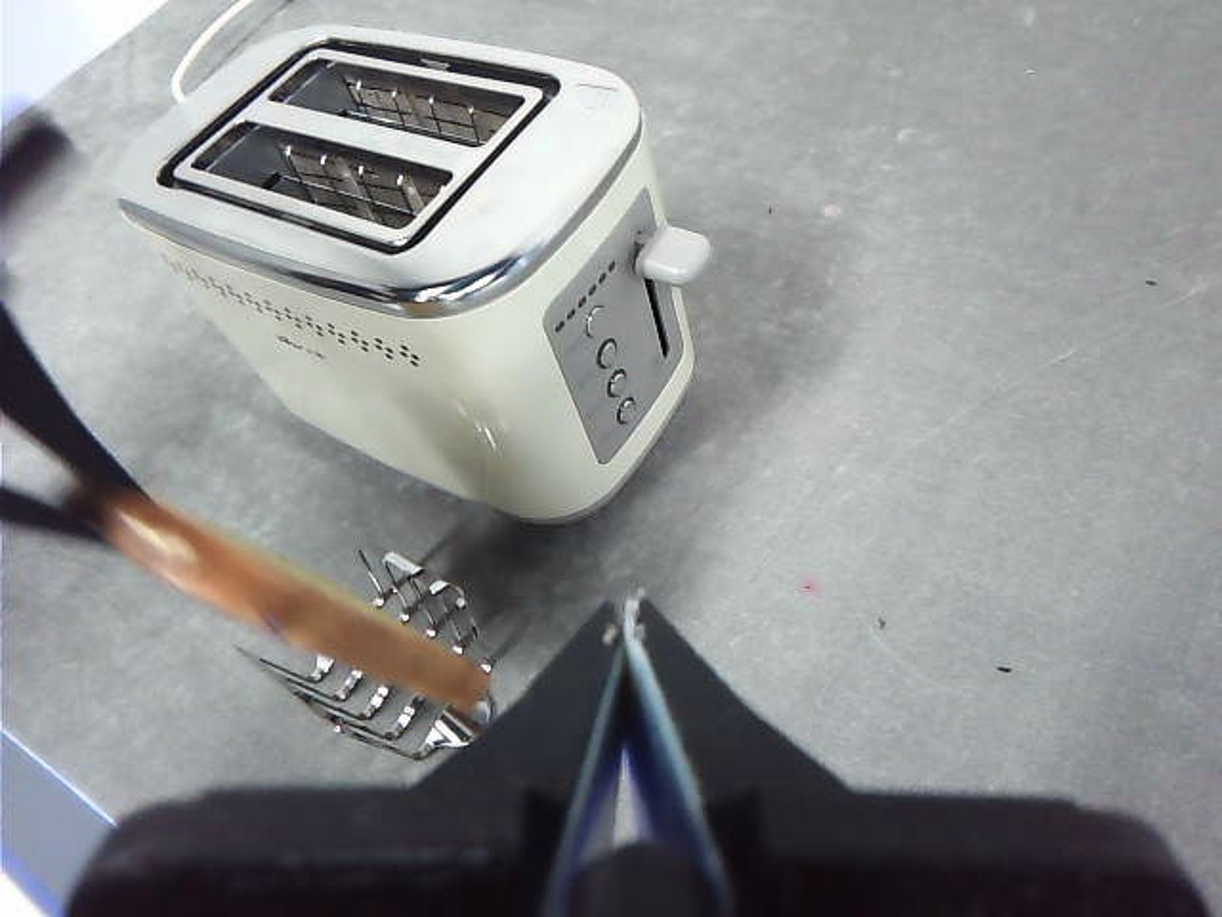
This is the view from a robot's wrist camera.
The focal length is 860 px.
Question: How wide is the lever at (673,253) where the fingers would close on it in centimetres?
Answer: Roughly 2.8 centimeters.

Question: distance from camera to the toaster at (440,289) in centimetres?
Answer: Roughly 31.5 centimeters.

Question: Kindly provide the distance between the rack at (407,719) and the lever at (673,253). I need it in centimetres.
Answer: Roughly 25.0 centimeters.

